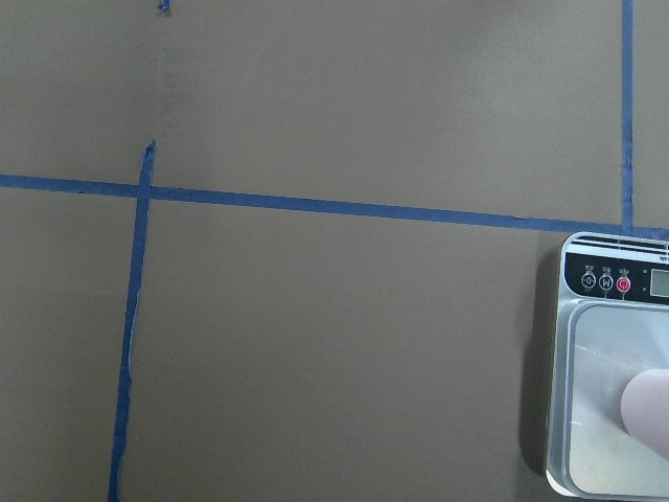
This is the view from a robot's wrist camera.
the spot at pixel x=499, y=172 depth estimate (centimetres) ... 40.9
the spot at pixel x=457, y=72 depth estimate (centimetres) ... 41.2
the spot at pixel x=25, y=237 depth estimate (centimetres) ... 37.4
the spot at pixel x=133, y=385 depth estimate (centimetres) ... 37.2
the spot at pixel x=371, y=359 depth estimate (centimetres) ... 38.9
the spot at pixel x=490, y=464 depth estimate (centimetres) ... 39.0
